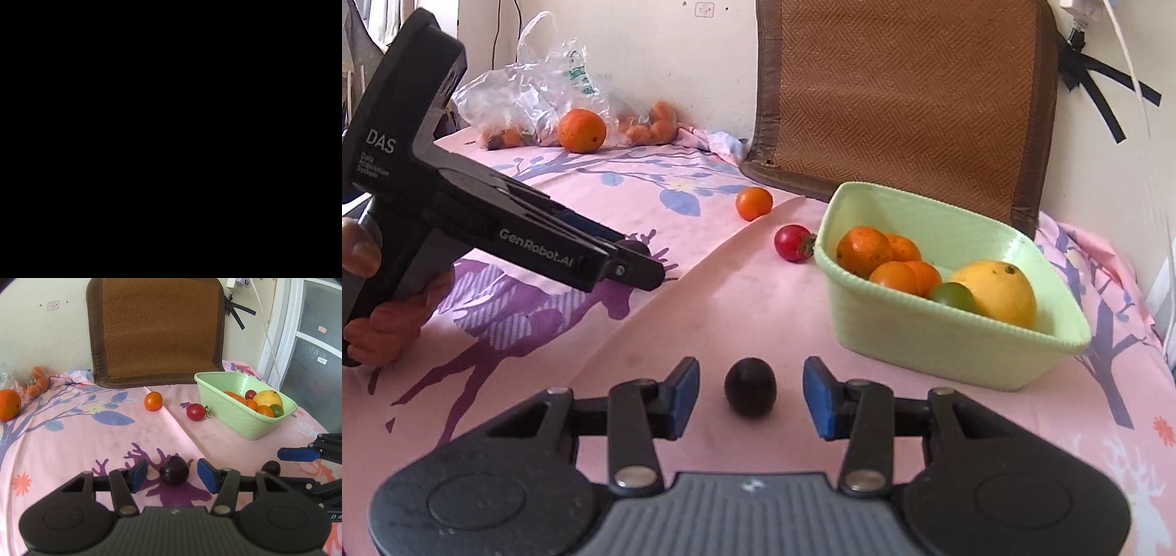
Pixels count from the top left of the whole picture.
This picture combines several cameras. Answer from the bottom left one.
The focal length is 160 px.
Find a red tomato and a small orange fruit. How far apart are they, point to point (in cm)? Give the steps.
Red tomato: at (195, 412), depth ≈ 23.8 cm
Small orange fruit: at (153, 401), depth ≈ 24.5 cm
Gap in the image plane ≈ 6.7 cm
Depth gap = 24.5 − 23.8 = 0.7 cm
Straight-line distance = √(gap in the image plane² + depth gap²) = √(6.7² + 0.7²) = 6.7 cm
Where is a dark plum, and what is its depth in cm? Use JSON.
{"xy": [175, 470], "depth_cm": 14.5}
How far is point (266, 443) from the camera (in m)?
0.224
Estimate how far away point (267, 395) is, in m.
0.248
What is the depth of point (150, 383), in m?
0.356
